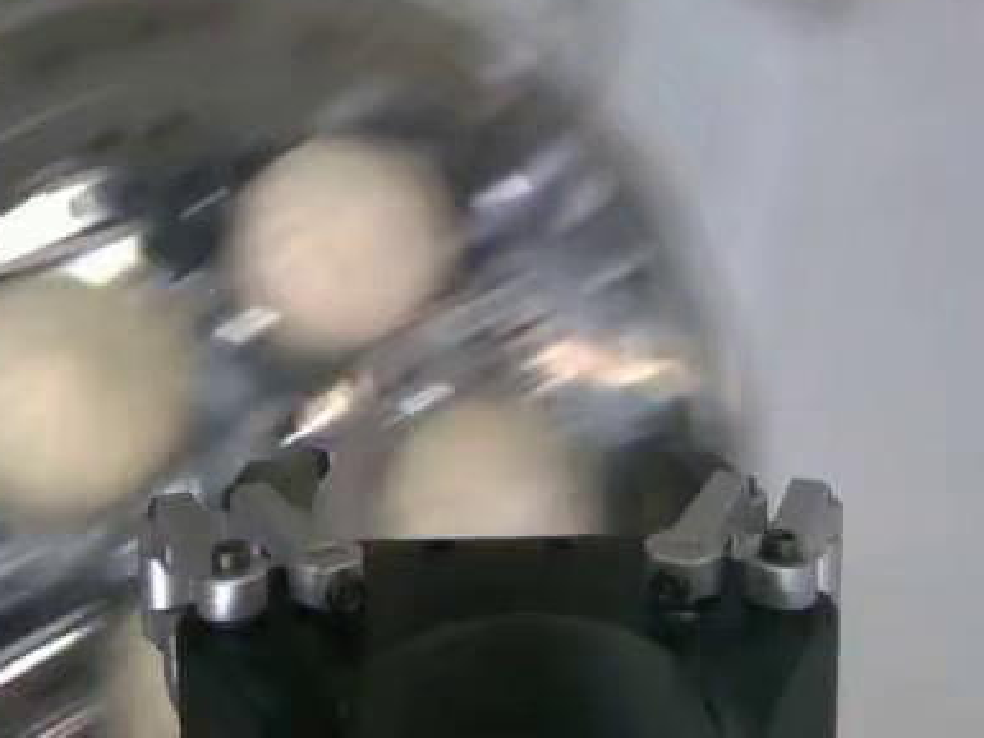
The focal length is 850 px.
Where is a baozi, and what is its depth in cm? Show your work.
Location: (338, 241)
Edges: (274, 164), (412, 311)
Size in pixels = √((412 - 274)² + (311 - 164)²) = 202 px
Real size ≈ 7.0 cm
Distance = focal length × real size / size in pixels = 850 × 7.0 / 202 = 29.5 cm
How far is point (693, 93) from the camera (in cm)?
64.4
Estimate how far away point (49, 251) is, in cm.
28.6
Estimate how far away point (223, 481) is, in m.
0.290
